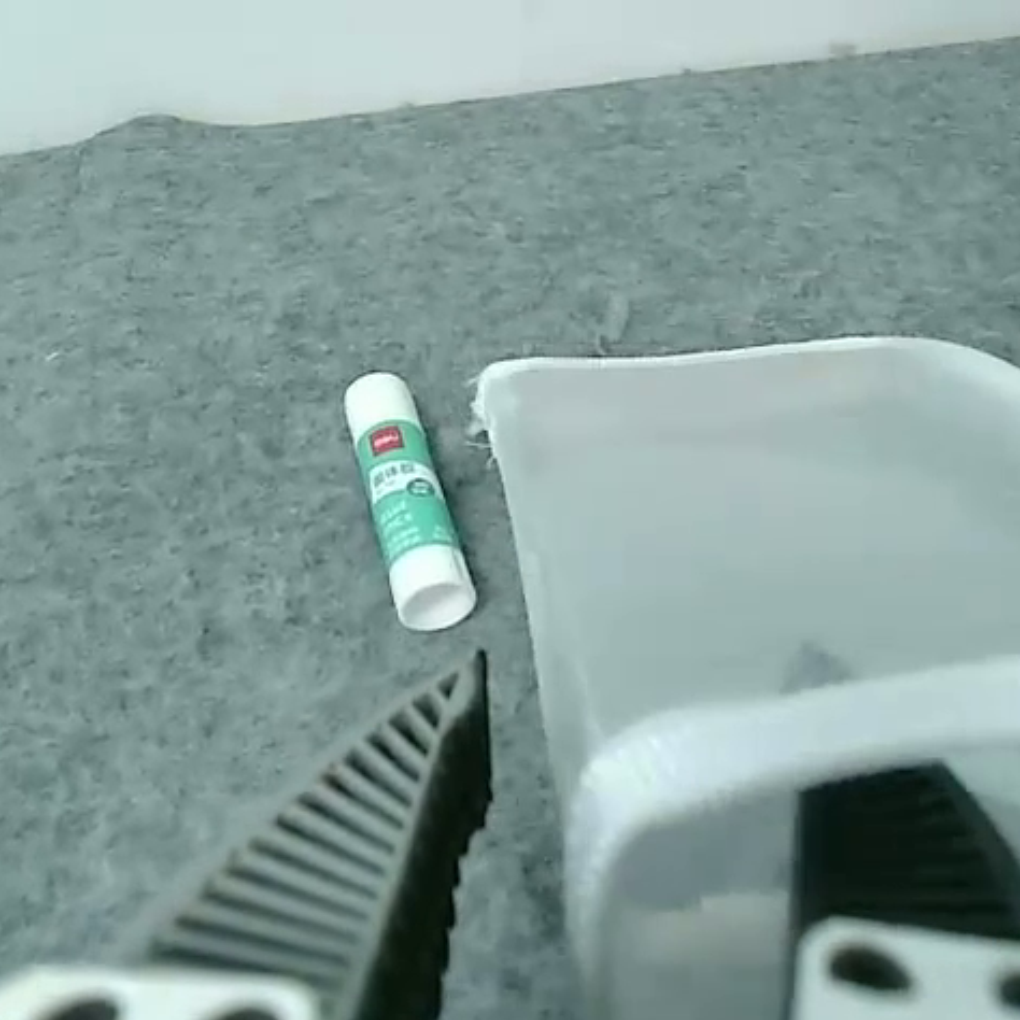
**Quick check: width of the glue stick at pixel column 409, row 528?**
2.2 cm

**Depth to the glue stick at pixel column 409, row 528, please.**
28.1 cm

